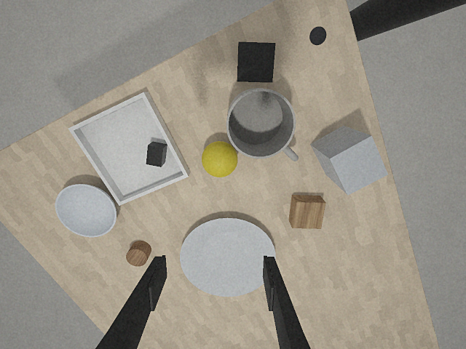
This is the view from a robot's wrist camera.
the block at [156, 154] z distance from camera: 14.9 inches
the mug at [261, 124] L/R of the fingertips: right
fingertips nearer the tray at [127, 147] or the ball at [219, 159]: the ball
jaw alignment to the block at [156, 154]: 4.1 inches to the left / 1.0 inches up
